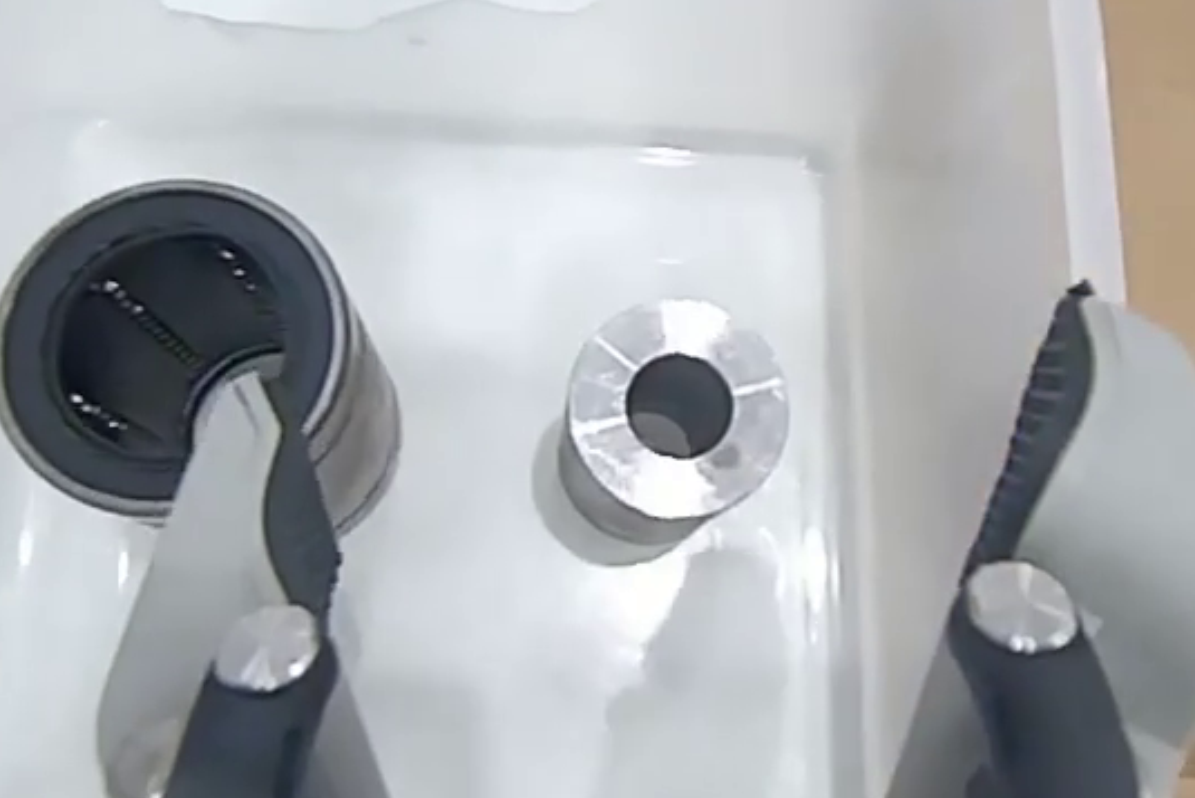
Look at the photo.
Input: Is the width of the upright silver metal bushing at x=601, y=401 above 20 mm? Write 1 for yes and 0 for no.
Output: 1
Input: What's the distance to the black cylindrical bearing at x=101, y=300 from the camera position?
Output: ~164 mm
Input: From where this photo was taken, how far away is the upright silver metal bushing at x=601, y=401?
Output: ~182 mm
